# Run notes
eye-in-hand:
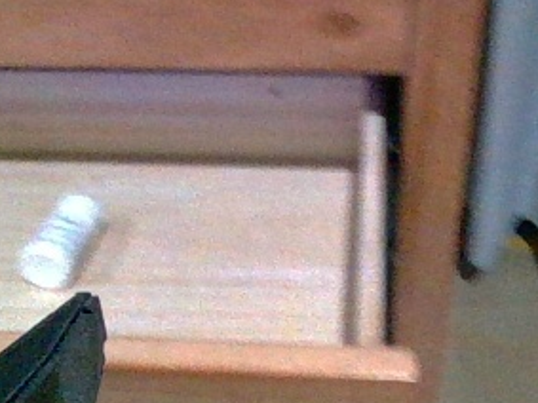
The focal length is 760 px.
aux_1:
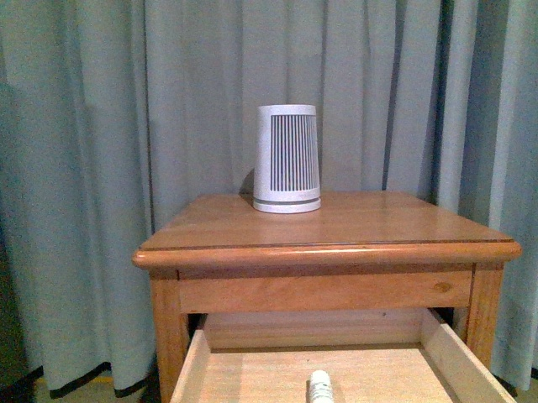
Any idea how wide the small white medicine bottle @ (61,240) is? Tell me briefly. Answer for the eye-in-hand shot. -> Best guess: 35 mm.
